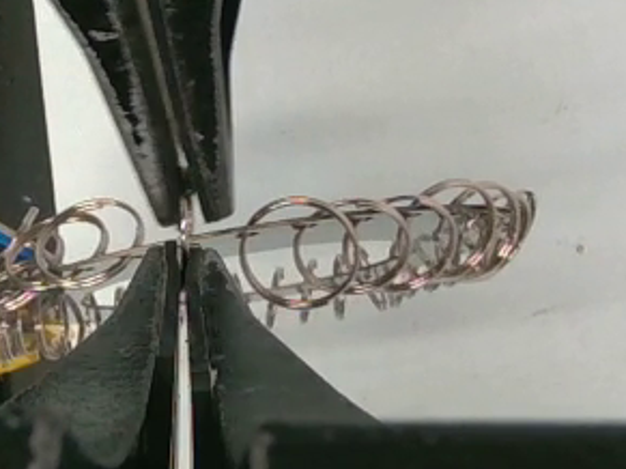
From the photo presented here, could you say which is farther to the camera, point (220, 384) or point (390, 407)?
point (390, 407)

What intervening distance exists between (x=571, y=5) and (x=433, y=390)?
0.684 ft

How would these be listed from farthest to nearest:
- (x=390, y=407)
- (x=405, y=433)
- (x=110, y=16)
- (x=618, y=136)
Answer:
(x=618, y=136)
(x=390, y=407)
(x=110, y=16)
(x=405, y=433)

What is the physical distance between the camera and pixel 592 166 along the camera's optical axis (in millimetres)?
431

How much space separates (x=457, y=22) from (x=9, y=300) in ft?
1.04

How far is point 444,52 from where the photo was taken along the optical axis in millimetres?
435

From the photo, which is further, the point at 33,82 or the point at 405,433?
the point at 33,82

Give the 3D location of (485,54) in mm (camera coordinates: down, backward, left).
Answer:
(-92, -437, -86)

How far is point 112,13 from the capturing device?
0.380 feet

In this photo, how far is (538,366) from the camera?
1.353ft

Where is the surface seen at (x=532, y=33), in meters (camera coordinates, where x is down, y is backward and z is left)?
(-0.103, -0.441, -0.111)

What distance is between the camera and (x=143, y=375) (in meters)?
0.09

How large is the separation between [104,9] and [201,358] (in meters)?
0.05

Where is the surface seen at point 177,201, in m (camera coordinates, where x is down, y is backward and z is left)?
(-0.006, -0.146, 0.024)

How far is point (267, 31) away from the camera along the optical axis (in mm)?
429

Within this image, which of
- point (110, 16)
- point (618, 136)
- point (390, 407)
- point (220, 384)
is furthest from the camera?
point (618, 136)

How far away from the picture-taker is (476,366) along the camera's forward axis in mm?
410

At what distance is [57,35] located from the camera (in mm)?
421

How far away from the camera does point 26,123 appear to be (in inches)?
16.30

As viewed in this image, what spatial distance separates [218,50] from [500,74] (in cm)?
33.0

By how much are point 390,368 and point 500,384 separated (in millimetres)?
50

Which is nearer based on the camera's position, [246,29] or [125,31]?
[125,31]

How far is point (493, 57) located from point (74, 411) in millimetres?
392
